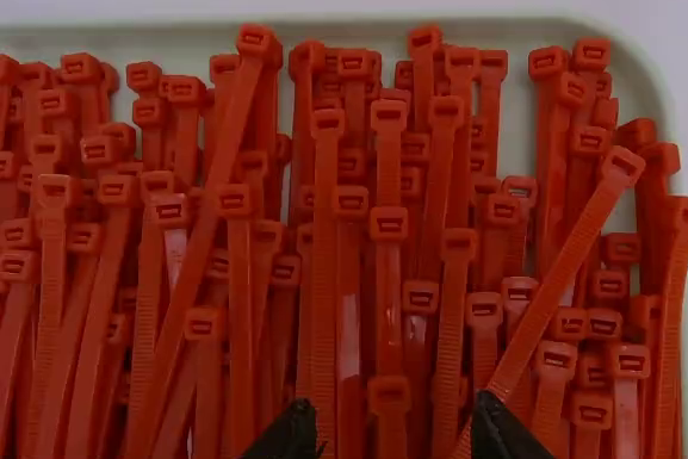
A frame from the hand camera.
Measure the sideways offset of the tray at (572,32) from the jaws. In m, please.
0.051m to the right
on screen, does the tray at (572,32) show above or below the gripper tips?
above
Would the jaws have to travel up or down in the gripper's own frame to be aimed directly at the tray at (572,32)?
up
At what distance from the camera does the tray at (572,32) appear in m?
roughly 0.132m
